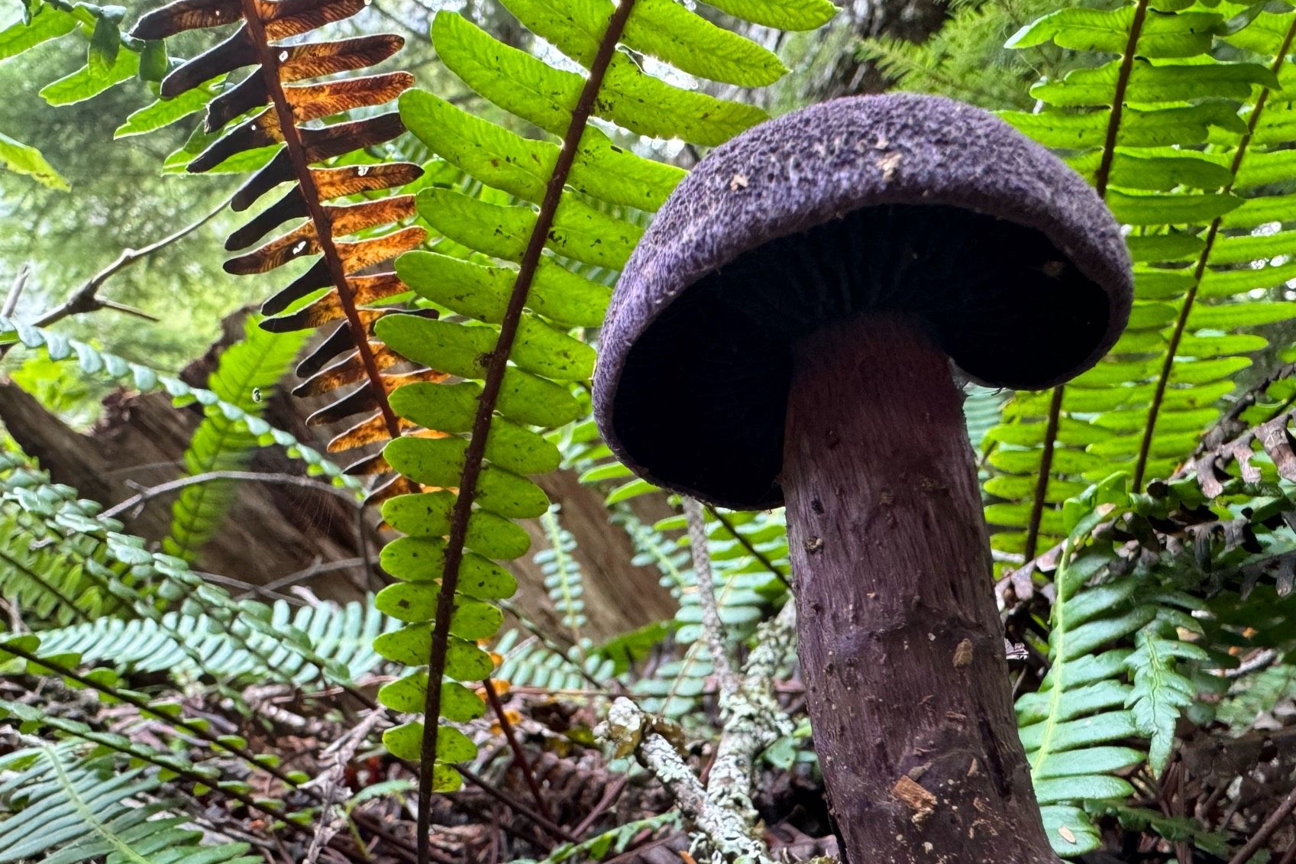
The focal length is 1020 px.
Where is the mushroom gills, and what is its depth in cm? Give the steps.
Pixel: (829, 287)
Opposite edges: (614, 415), (1063, 255)
Apparent size = √((1063 − 614)² + (415 − 255)²) = 477 px
Actual size ≈ 7.0 cm
Distance = focal length × actual size ÷ apparent size = 1020 × 7.0 ÷ 477 = 15.0 cm
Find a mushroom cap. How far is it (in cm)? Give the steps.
Pixel: (841, 260)
Opposite edges: (594, 374), (1089, 186)
Apparent size = √((1089 − 594)² + (374 − 186)²) = 529 px
Actual size ≈ 7.1 cm
Distance = focal length × actual size ÷ apparent size = 1020 × 7.1 ÷ 529 = 13.7 cm
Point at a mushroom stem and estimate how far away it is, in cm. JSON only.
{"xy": [927, 704], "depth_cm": 12.6}
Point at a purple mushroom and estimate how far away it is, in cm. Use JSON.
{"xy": [884, 499], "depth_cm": 13.3}
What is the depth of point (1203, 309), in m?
0.20
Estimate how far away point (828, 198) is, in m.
0.11
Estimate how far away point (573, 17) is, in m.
0.14
